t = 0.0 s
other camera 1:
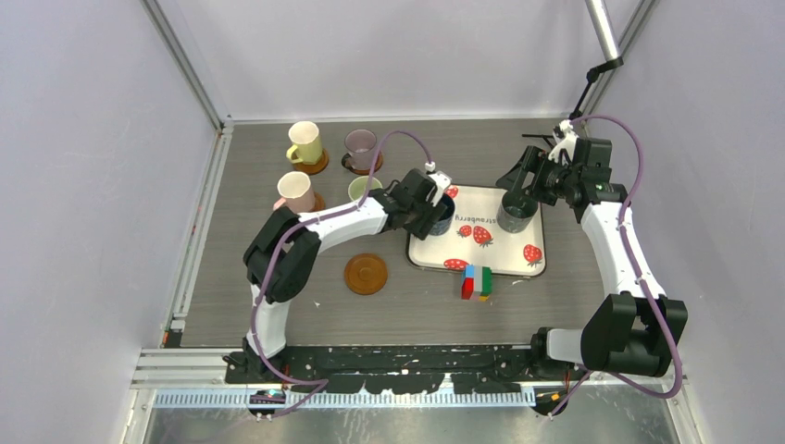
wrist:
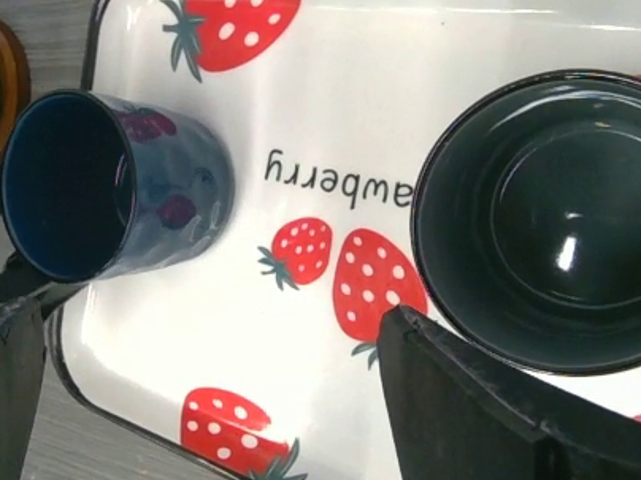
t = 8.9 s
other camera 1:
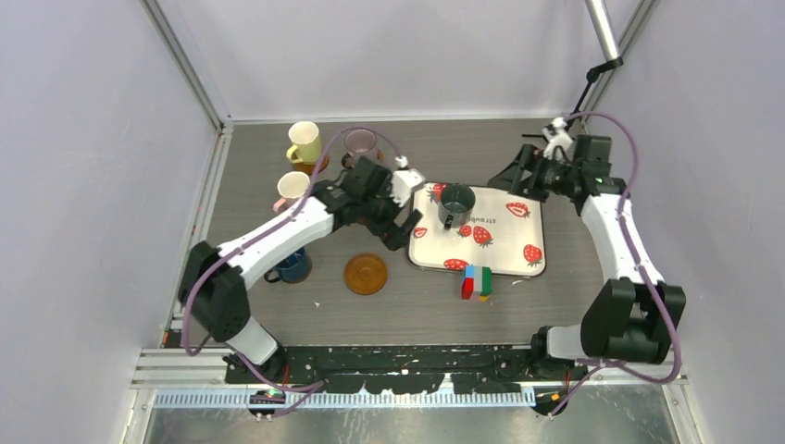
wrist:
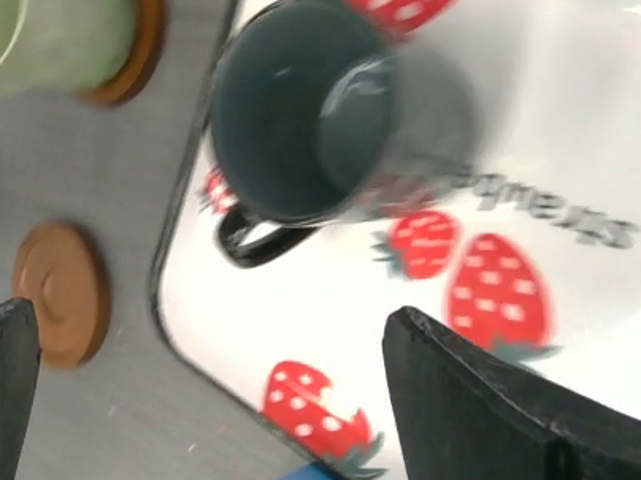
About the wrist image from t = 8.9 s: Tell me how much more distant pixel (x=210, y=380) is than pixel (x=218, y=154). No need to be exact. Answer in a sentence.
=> Pixel (x=210, y=380) is farther from the camera than pixel (x=218, y=154) by 113 mm.
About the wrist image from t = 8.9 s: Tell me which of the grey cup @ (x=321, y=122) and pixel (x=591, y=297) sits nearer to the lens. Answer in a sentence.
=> Of the grey cup @ (x=321, y=122) and pixel (x=591, y=297), nearest the camera position is pixel (x=591, y=297).
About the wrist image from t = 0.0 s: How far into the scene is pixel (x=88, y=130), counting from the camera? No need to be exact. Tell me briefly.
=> Pixel (x=88, y=130) lies at roughly 336 mm from the camera.
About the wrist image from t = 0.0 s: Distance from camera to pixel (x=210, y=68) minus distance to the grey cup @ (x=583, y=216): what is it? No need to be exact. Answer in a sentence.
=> The camera's distance to pixel (x=210, y=68) is greater than its distance to the grey cup @ (x=583, y=216) by 82 mm.
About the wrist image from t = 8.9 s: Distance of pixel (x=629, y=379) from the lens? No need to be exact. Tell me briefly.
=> The camera's distance to pixel (x=629, y=379) comes out to 291 mm.
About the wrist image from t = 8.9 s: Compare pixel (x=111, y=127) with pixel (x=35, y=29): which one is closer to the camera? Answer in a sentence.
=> Checking pixel (x=111, y=127) against pixel (x=35, y=29), the one with less depth is pixel (x=35, y=29).
